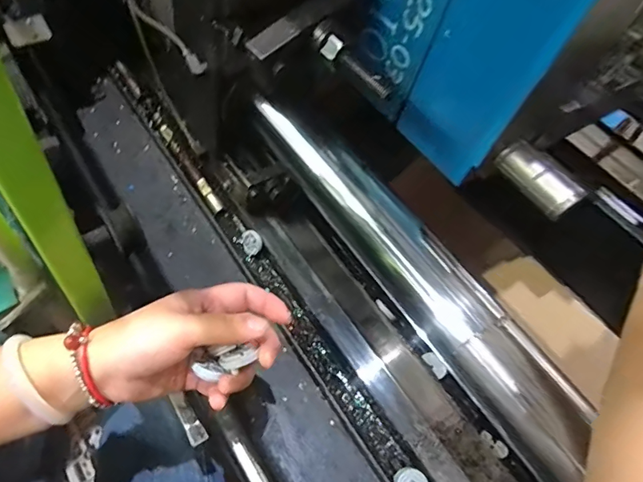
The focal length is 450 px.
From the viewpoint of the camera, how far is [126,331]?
10.69 inches

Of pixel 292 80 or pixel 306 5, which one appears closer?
pixel 306 5

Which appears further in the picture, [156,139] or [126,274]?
[156,139]

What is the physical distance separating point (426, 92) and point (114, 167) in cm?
40.1

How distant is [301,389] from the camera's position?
469mm

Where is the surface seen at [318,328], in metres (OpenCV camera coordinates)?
(-0.006, 0.099, 0.510)

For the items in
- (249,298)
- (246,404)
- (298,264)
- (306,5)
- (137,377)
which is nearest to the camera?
(137,377)

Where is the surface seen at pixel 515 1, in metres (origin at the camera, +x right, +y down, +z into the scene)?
(0.125, -0.159, 0.342)

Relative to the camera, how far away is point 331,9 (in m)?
0.40

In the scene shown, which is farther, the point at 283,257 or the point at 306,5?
the point at 283,257

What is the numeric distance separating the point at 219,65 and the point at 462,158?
0.797 feet

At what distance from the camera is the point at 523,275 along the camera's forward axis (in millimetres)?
824

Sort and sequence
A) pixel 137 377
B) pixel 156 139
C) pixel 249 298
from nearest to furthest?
pixel 137 377 → pixel 249 298 → pixel 156 139

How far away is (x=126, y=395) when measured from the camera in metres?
0.28

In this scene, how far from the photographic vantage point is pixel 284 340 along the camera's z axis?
0.49 meters

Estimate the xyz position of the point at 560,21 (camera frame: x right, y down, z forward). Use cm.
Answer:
(14.6, -13.7, 32.4)

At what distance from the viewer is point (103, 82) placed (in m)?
0.66

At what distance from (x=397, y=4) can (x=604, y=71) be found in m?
0.18

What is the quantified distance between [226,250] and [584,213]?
57.5cm

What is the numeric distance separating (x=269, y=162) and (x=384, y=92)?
0.19 m

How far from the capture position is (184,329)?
0.27m

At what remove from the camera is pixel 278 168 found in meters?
0.53
